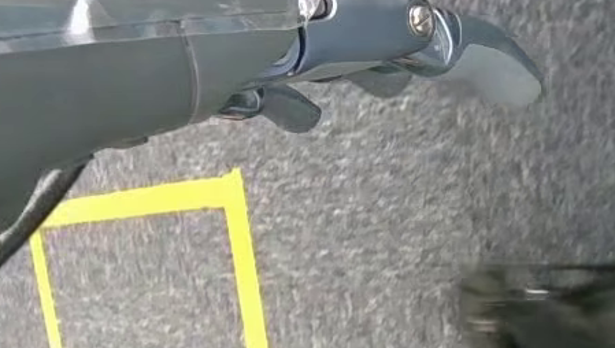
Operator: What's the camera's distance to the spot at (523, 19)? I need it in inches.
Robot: 8.6 inches.
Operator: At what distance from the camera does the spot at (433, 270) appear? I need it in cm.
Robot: 25.3 centimeters.
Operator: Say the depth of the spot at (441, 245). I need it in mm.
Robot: 249 millimeters.
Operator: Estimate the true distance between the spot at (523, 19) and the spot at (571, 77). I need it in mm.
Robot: 28 millimeters.
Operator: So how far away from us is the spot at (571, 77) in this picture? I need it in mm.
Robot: 208 millimeters.
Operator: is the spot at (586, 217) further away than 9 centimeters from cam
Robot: Yes.
